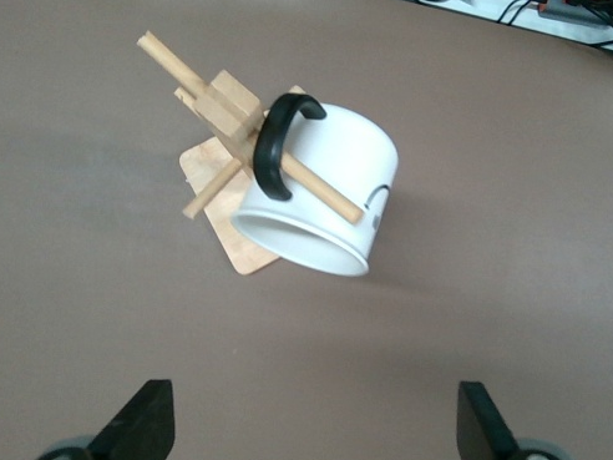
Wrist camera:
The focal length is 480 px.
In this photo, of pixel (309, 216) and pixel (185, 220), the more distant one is pixel (185, 220).
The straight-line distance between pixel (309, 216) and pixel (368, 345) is 34.7 centimetres.
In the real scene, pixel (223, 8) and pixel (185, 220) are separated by 26.1 centimetres, point to point.
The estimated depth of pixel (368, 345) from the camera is 57.6 centimetres.
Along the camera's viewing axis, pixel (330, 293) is 57.8 centimetres out.
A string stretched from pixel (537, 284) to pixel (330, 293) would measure 25.9 centimetres.
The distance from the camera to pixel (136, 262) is 57.9 centimetres.
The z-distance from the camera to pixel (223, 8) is 59.1 centimetres.
